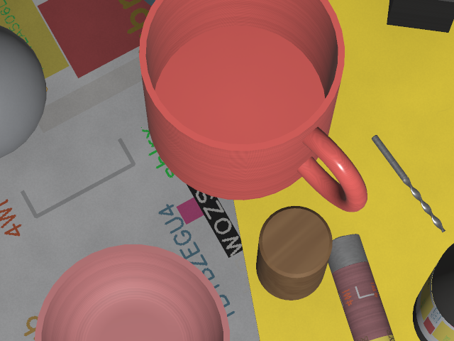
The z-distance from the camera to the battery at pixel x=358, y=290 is 79.6 centimetres.
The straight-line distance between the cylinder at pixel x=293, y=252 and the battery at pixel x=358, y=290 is 5.1 centimetres.
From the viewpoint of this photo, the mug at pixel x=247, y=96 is 83.5 centimetres away.
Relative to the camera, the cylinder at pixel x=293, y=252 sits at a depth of 76.1 centimetres.
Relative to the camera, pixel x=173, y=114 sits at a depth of 83.2 centimetres.
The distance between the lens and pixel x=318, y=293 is 81.4 centimetres.
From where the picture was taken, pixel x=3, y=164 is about 83.1 centimetres away.
